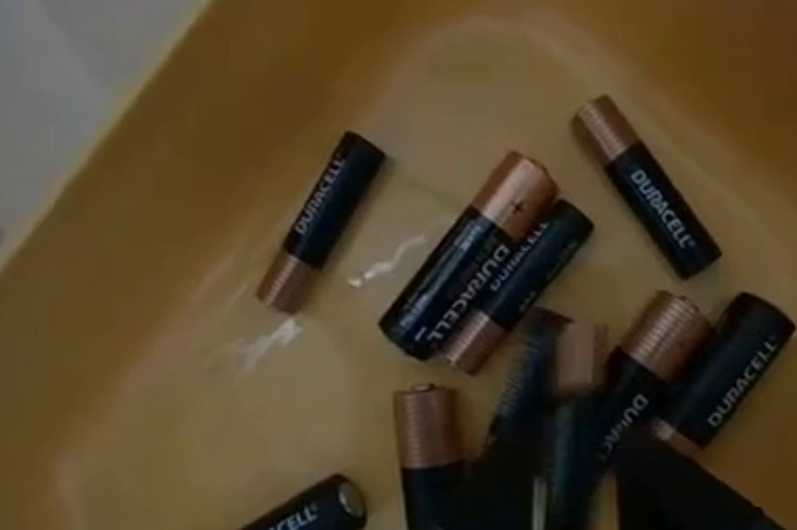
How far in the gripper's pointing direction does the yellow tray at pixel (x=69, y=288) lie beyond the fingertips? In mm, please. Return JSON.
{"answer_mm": 31}
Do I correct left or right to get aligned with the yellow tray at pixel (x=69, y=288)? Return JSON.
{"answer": "left"}
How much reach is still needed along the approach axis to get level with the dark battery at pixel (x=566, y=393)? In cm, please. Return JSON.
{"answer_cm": 3.3}
